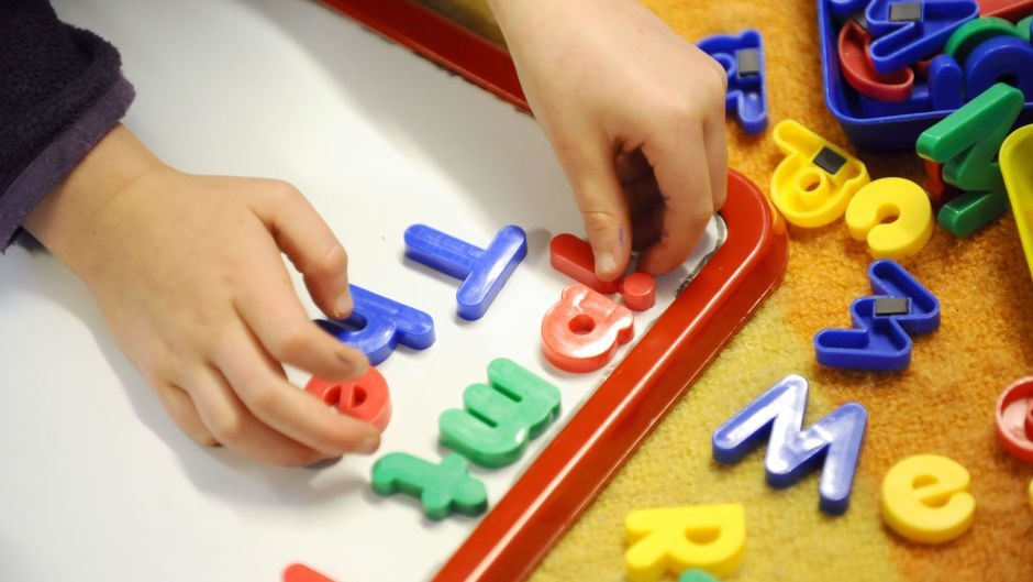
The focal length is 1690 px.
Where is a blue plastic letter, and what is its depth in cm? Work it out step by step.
Location: (797, 442)
Endpoints: (731, 418), (856, 461)
Size in pixels = sqrt((856 - 731)^2 + (461 - 418)^2) = 132 px
True size ≈ 3.8 cm
Depth = focal length * true size / size in pixels = 1690 * 3.8 / 132 = 48.7 cm
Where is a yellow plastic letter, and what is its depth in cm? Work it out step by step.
Location: (685, 540)
Endpoints: (628, 549), (745, 533)
Size in pixels = sqrt((745 - 628)^2 + (549 - 533)^2) = 118 px
True size ≈ 3.3 cm
Depth = focal length * true size / size in pixels = 1690 * 3.3 / 118 = 47.3 cm
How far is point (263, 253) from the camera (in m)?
0.484
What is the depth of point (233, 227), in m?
0.490
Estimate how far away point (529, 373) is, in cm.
50.1
